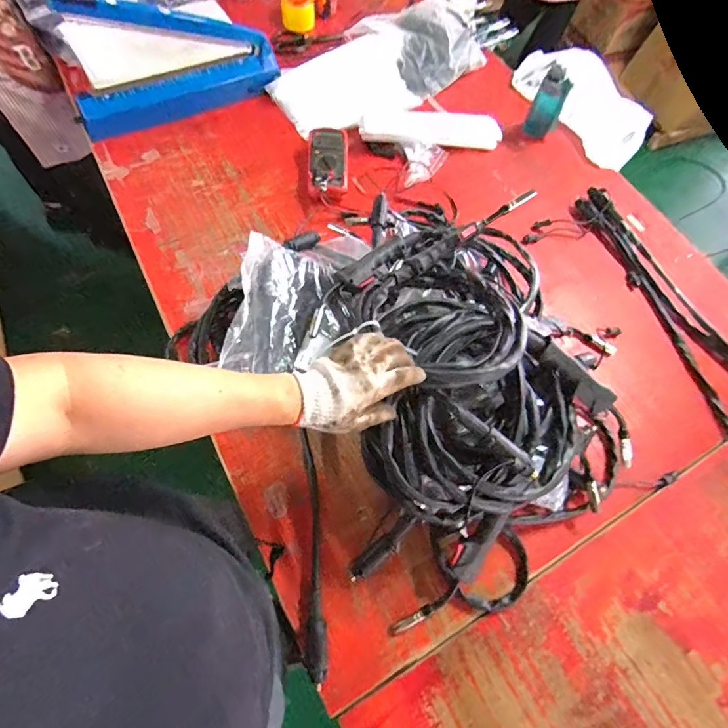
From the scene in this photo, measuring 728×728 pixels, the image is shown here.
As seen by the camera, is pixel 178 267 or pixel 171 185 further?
pixel 171 185

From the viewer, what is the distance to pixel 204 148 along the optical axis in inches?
45.05

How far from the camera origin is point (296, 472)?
759 mm

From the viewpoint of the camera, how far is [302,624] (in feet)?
2.162

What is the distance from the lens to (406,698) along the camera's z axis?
0.632 m

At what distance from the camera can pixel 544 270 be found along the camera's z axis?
98.4 cm

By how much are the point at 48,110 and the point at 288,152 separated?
0.747m

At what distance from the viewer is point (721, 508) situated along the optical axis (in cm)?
78.4

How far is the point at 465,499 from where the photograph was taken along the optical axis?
593mm

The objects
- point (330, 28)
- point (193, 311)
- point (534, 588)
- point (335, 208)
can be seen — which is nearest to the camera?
point (534, 588)

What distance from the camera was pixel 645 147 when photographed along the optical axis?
2.280 m

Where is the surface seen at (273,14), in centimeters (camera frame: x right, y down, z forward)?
(-30.3, -117.5, 140.9)

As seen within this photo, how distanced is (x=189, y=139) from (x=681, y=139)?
2.441 meters

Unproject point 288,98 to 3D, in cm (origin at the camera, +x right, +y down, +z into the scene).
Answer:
(-20.6, -72.7, 115.0)

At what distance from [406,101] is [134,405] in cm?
120.7

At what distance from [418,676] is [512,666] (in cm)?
15.0

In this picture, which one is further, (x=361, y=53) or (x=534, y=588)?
(x=361, y=53)

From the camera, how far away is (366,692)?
0.633 metres

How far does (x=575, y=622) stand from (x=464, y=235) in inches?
26.01

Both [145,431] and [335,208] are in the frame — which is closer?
[145,431]

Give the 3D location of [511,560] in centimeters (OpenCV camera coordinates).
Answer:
(24.9, 33.0, 70.6)

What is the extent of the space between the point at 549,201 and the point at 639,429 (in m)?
0.584

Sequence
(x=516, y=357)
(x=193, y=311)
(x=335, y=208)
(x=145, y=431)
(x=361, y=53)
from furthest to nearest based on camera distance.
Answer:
(x=361, y=53)
(x=335, y=208)
(x=193, y=311)
(x=516, y=357)
(x=145, y=431)
